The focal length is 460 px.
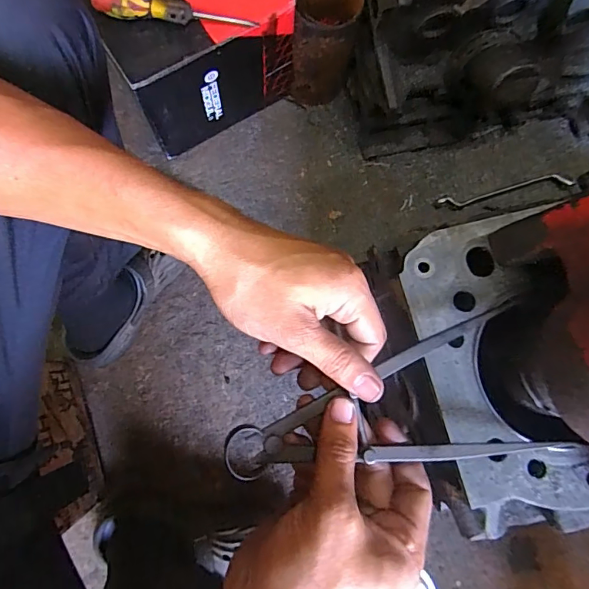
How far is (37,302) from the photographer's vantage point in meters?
0.368

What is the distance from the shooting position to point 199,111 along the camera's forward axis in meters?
0.644

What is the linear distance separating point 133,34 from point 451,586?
83.0 cm

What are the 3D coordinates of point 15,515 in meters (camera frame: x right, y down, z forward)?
(-0.204, 0.158, 0.342)

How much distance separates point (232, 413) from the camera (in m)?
0.676

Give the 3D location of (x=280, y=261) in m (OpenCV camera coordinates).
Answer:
(-0.008, -0.019, 0.246)

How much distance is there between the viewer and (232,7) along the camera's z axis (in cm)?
54.3

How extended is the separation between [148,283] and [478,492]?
0.457 metres

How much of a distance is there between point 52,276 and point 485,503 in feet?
1.184

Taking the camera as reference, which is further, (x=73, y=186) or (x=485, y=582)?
(x=485, y=582)

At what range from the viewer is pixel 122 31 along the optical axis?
53.3 centimetres

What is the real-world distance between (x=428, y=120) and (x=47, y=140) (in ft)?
1.965

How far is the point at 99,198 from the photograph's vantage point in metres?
0.244

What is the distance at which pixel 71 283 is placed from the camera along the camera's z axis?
50.4 centimetres

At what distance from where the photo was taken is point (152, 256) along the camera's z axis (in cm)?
62.9

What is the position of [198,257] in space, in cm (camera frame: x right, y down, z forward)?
(-5.3, -2.1, 24.7)

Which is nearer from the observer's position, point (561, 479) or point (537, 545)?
point (561, 479)

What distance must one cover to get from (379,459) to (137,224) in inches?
7.57

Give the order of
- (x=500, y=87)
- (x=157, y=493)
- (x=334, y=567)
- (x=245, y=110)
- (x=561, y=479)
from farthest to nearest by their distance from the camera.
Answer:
(x=245, y=110), (x=157, y=493), (x=500, y=87), (x=561, y=479), (x=334, y=567)

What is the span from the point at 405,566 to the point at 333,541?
1.82 inches

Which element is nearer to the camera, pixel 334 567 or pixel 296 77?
pixel 334 567

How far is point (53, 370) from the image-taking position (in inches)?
24.15

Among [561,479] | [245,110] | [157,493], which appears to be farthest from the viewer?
[245,110]
